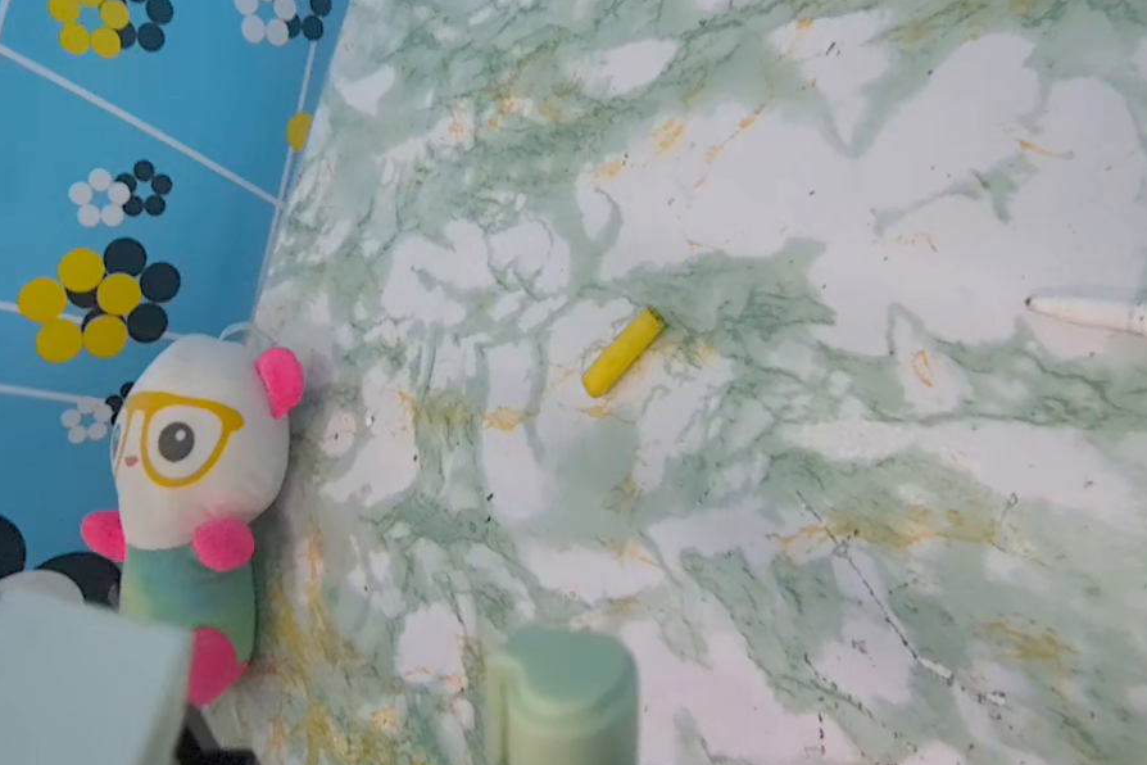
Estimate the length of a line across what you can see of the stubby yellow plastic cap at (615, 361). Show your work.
Real size ≈ 4.2 cm
Edges: (588, 392), (659, 313)
Size in the image = √((659 - 588)² + (392 - 313)²) = 106 px
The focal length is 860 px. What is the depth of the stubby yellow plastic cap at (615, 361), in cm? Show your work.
Distance = focal length × real size / size in the image = 860 × 4.2 / 106 = 34.1 cm
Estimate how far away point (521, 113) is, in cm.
43.0
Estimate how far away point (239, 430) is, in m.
0.466
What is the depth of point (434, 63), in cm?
49.1
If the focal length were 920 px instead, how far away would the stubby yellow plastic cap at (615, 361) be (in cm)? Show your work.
Distance = focal length × real size / size in the image = 920 × 4.2 / 106 = 36.5 cm
